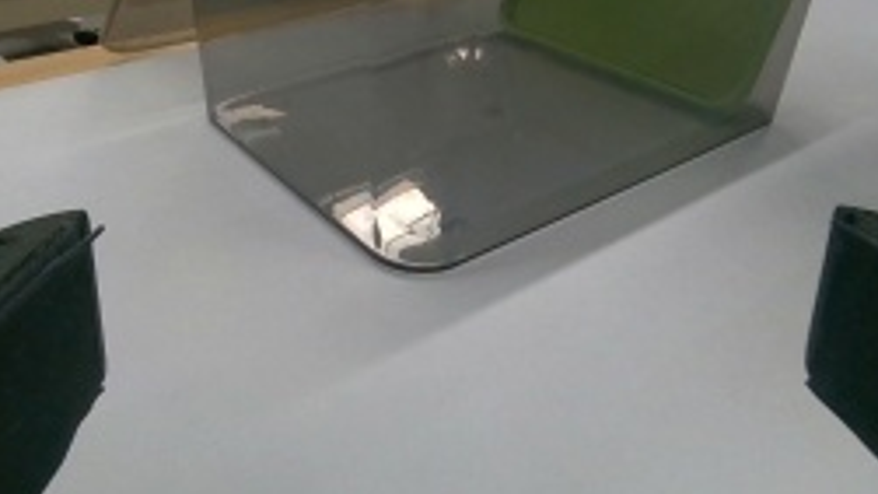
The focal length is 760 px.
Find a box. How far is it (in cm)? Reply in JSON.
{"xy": [498, 26], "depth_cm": 21.7}
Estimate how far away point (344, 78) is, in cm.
23.1
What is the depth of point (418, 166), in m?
0.228
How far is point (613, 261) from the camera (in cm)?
25.7
